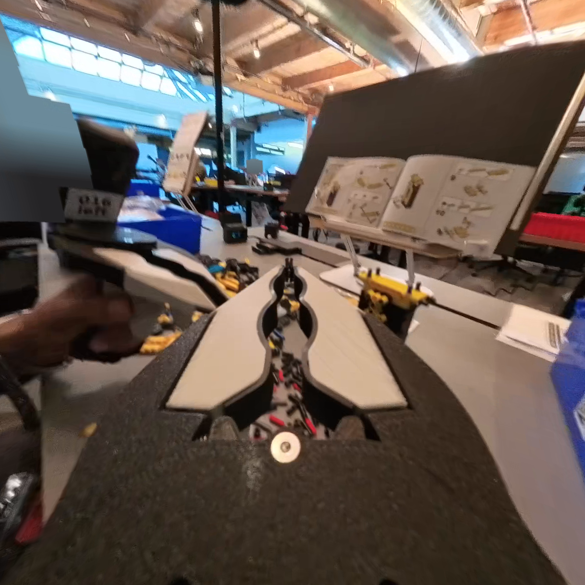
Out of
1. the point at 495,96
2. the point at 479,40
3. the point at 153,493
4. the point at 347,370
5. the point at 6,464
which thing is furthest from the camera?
the point at 479,40

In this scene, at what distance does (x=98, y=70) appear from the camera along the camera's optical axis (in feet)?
15.56

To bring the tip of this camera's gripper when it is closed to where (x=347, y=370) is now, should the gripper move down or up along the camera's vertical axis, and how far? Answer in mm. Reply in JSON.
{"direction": "down", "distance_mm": 38}

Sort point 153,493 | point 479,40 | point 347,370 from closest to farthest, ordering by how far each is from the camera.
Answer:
point 153,493, point 347,370, point 479,40

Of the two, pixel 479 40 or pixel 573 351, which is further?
pixel 479 40

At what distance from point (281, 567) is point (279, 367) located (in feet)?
0.90

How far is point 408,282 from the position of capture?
53.0cm

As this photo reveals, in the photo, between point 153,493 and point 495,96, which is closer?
point 153,493

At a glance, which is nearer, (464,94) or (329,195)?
(464,94)

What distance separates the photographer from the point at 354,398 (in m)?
0.07

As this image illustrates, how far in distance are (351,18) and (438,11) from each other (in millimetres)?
908

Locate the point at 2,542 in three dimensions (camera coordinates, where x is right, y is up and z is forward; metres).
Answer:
(-0.212, -0.183, 0.180)

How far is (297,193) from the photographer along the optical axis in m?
0.60

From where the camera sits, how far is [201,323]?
92 mm

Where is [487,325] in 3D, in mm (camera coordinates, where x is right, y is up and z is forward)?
(355, -61, 448)

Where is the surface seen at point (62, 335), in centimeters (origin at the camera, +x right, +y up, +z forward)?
(-19.5, -3.7, 20.8)

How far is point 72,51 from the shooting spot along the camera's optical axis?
4444 mm

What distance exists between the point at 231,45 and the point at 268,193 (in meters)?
4.18

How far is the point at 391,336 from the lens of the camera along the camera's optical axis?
3.39 inches

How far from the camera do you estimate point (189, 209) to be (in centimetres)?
153.9

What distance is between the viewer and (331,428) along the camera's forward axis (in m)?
0.07

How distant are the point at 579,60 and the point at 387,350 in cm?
51.0

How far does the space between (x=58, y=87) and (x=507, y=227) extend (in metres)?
7.30

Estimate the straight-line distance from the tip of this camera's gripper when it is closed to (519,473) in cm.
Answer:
26.5

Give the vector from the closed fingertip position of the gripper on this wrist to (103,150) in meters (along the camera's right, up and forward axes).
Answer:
(-0.146, 0.095, 0.037)

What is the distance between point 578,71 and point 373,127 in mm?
269

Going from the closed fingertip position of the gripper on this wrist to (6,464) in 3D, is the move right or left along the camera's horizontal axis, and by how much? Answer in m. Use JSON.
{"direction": "left", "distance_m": 0.300}
